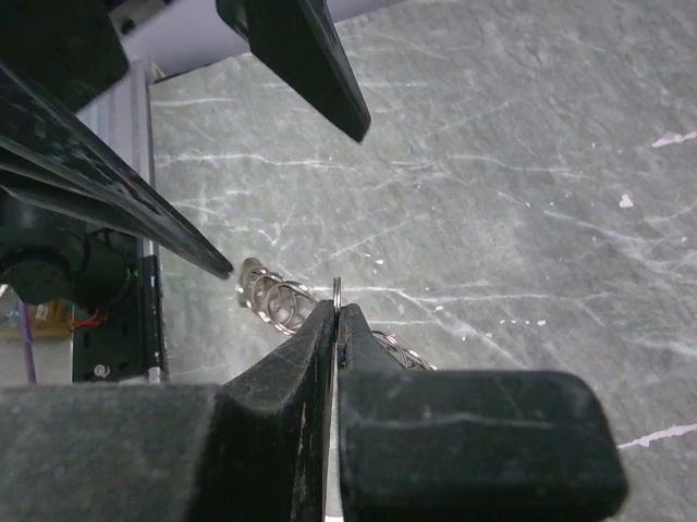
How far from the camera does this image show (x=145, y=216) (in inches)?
4.59

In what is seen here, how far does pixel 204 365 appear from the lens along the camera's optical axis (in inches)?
15.04

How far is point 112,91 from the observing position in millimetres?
527

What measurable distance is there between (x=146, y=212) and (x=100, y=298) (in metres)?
0.327

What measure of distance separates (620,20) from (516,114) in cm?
16.1

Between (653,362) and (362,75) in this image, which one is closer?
(653,362)

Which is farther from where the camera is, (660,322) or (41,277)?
(660,322)

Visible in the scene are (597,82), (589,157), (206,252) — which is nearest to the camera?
(206,252)

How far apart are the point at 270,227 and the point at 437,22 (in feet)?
1.000

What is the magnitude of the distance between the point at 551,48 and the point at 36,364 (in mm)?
624

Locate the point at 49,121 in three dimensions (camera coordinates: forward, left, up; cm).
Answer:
(9.8, 7.1, 3.2)

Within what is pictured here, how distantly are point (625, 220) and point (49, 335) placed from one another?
0.566 m

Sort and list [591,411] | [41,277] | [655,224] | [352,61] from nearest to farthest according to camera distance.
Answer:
[591,411]
[41,277]
[655,224]
[352,61]

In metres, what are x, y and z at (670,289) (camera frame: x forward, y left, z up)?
(0.342, -0.253, -0.026)

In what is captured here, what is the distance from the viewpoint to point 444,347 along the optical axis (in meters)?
0.354

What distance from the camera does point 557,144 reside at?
40.5 centimetres

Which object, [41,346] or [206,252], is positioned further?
[41,346]

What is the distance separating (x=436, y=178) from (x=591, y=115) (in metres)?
0.163

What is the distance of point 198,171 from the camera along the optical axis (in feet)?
1.521

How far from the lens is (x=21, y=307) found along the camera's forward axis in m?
0.429

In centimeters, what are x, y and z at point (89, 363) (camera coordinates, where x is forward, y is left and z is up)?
(38.9, 24.5, -9.7)

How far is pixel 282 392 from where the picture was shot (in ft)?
0.248

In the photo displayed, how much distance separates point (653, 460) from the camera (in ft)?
0.991
